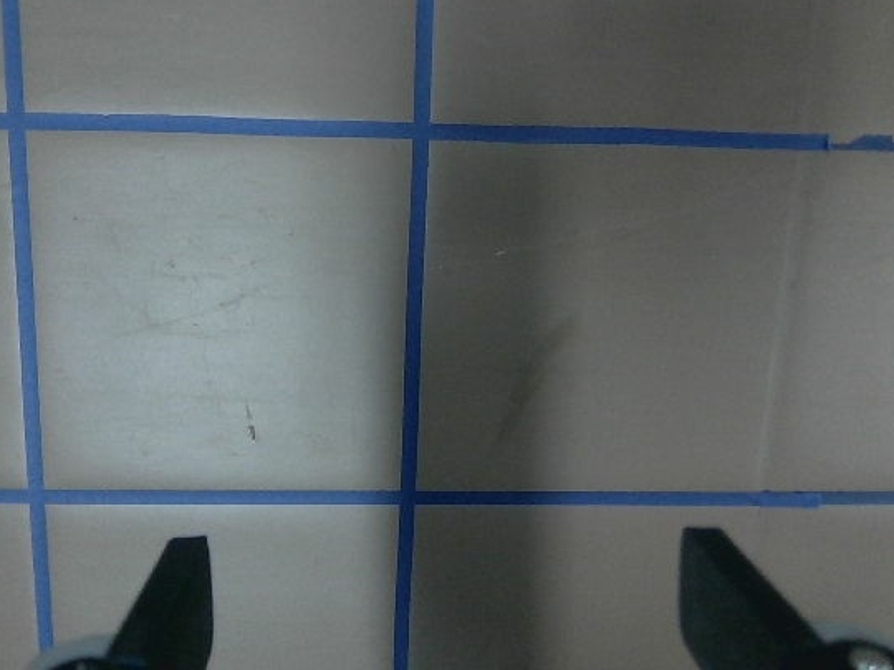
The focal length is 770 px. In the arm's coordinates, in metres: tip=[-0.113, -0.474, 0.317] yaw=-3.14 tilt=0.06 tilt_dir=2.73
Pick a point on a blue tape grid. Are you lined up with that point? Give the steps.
Blue tape grid: pixel (17, 123)
Spot straight below the gripper: (377, 297)
Gap right in the image ≈ -0.213 m
Gap up in the image ≈ 0.112 m
Image right, in the arm's axes = (cos(yaw), sin(yaw)) = (cos(-3.14), sin(-3.14)) = (-1.000, -0.002)
Image up, in the arm's axes = (-sin(yaw), cos(yaw)) = (0.002, -1.000)
Move = gap right × image right + gap up × image up = -0.213 × (-1.000, -0.002) + 0.112 × (0.002, -1.000) = (0.213, -0.112) m
New position = tip + move = (-0.113, -0.474) + (0.213, -0.112) = (0.100, -0.586) m
Distance to move = √(0.213² + (-0.112)²) = 0.241 m
Lined up (within 0.02 m)? 0.241 ≥ 0.02, so no
